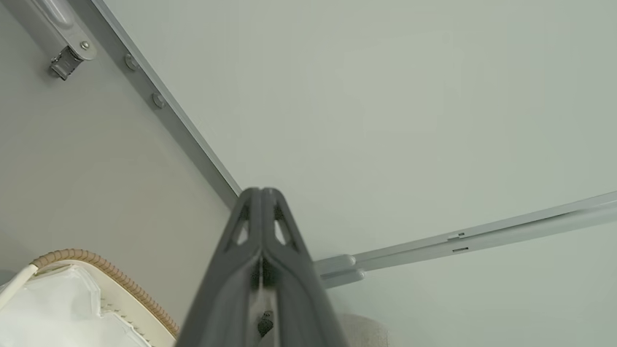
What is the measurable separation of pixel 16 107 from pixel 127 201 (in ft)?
0.751

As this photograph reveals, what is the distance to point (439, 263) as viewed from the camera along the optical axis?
3.054 ft

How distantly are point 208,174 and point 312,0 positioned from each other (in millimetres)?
470

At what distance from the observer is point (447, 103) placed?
2.195 feet

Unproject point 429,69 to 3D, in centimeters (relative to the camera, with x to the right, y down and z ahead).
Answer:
(20.1, -17.4, 63.3)

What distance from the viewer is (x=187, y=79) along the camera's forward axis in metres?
0.670

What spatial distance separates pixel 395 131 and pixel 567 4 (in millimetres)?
303

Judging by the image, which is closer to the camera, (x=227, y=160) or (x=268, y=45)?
(x=268, y=45)

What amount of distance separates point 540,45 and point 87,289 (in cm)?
72.6

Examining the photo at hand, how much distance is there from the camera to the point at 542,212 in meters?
0.814

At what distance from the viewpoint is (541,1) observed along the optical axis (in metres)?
0.557

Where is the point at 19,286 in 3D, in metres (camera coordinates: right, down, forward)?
(-0.246, 0.097, 0.266)

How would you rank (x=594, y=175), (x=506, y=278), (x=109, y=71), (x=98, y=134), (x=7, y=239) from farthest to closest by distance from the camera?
(x=506, y=278) → (x=594, y=175) → (x=109, y=71) → (x=98, y=134) → (x=7, y=239)

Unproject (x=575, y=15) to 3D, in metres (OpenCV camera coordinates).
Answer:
(0.384, -0.229, 0.566)

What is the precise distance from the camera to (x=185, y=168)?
2.578ft

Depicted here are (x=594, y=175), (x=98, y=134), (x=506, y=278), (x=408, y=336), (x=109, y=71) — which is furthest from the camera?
(x=408, y=336)

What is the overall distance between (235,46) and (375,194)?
42.6 centimetres

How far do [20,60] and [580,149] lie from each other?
96.4cm

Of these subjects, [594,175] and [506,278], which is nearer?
[594,175]

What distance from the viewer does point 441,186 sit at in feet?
2.572

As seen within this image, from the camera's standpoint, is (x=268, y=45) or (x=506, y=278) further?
(x=506, y=278)

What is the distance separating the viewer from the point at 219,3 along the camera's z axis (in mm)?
584

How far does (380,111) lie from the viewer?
0.687 metres
